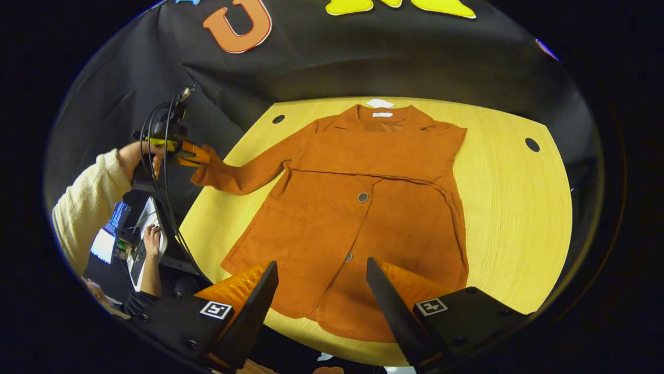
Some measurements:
How far away does the sleeve at x=246, y=173 sit from the point where this was shot in centimeters? Tell me briefly. Answer: The depth is 51.4 centimeters.
Say how far the orange garment at x=356, y=213 is from point x=228, y=299. Report lengths in centimeters. Tell me briefly. Answer: It's about 27.5 centimeters.
Depth to point x=413, y=129, please. Report lengths in centimeters. Tell me briefly. Answer: Around 40.2 centimeters.
Depth-wise, the orange garment at x=356, y=213 or point x=228, y=299: which comes first? Tell me briefly. Answer: Point x=228, y=299, it seems.
Depth estimate for point x=397, y=124, please. Report lengths in centimeters. Tell me briefly. Answer: The camera is 44.0 centimeters from point x=397, y=124.
how far apart the sleeve at x=246, y=173 and point x=289, y=306
Report lengths in centimeters. Tell me briefly. Answer: Roughly 42.6 centimeters in a straight line.
